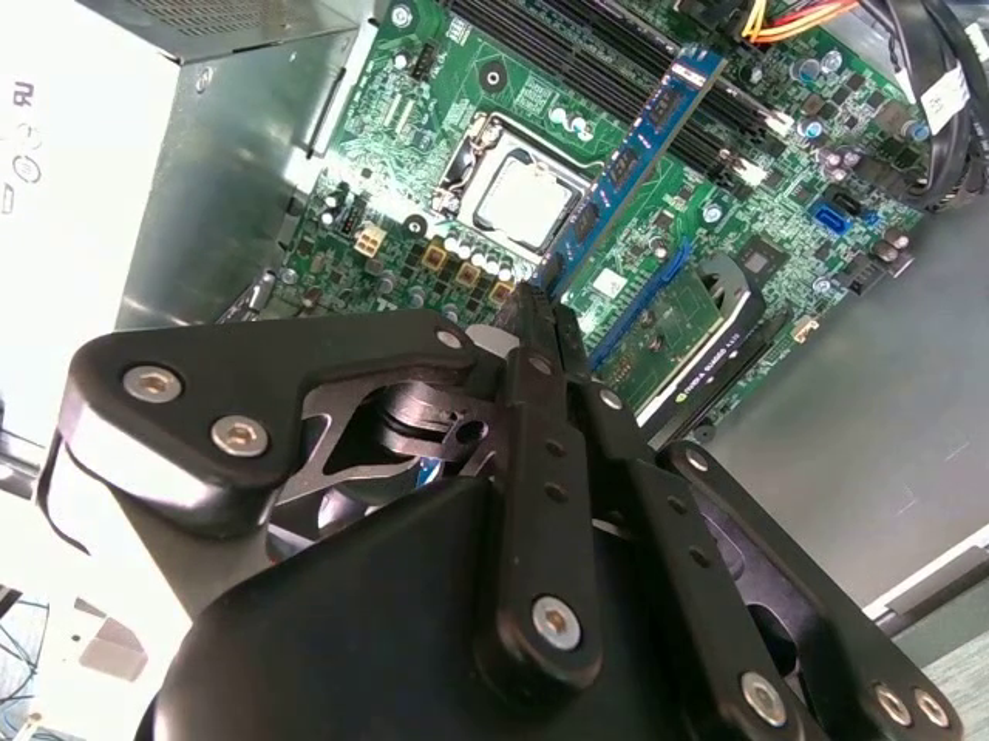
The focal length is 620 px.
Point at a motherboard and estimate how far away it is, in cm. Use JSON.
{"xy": [489, 111], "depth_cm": 26.2}
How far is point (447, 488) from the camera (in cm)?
8.8
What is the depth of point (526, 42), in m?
0.24
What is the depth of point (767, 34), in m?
0.21
